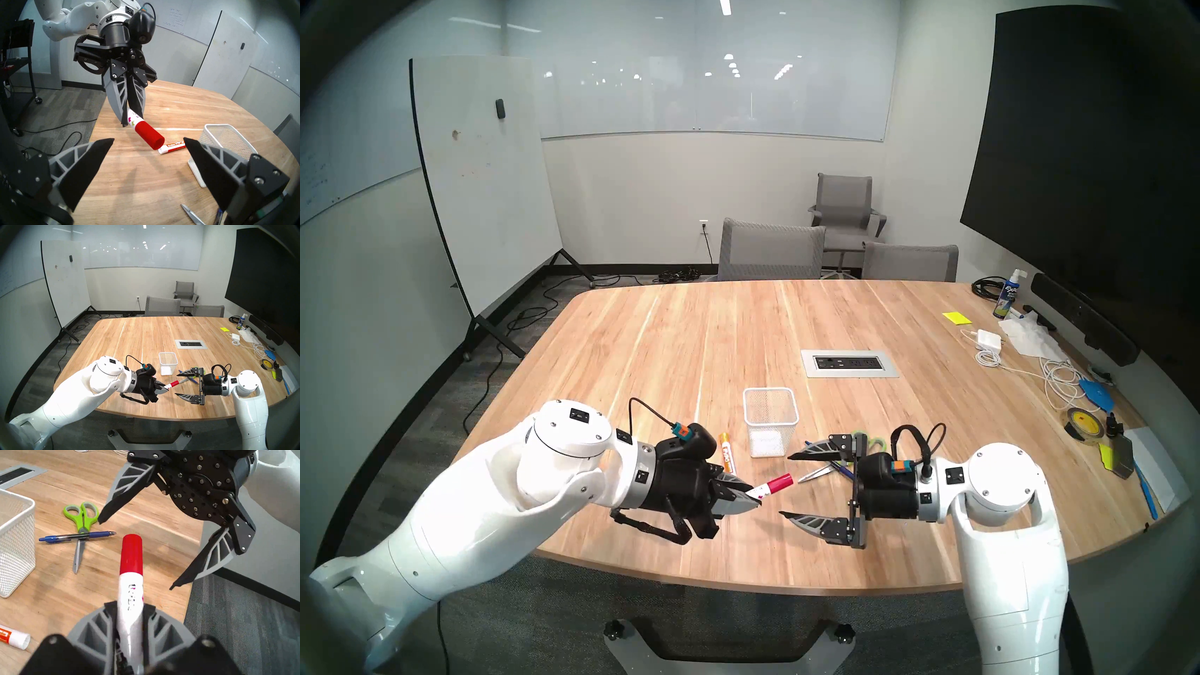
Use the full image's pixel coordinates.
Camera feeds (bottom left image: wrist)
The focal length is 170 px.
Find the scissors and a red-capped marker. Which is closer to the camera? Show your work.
Scissors: pixel (81, 525), depth ≈ 34.3 cm
Red-capped marker: pixel (131, 583), depth ≈ 11.3 cm
Compare the depths: 11.3 < 34.3
Closer to the camera: red-capped marker
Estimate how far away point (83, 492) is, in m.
0.457
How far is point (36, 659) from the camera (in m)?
0.062
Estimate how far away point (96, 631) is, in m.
0.081
